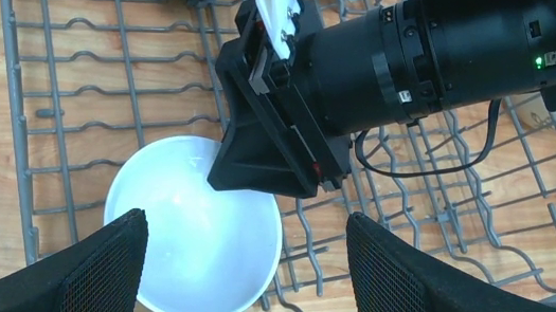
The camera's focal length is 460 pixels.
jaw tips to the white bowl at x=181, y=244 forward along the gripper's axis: 8.1 centimeters
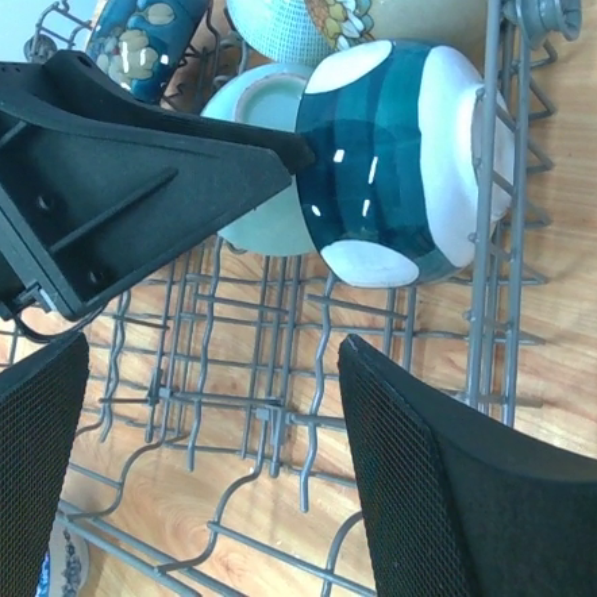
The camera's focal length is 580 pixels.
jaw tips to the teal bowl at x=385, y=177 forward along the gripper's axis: 9.2 centimeters
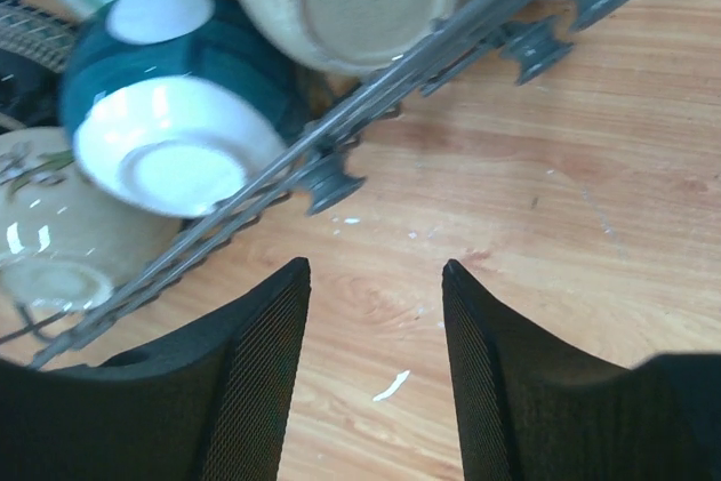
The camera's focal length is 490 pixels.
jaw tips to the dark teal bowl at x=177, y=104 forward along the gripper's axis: 7.5 centimeters
